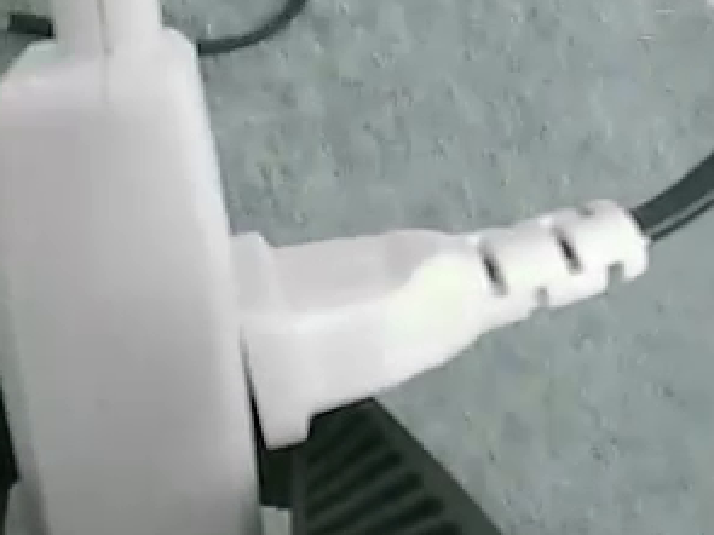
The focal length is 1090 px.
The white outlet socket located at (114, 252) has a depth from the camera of 4.1 in.
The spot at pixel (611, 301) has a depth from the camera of 16.5 in.
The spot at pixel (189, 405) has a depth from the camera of 4.2 in.
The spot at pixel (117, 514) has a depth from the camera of 4.3 in.
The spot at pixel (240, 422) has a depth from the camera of 4.3 in.
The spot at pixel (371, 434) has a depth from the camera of 4.4 in.
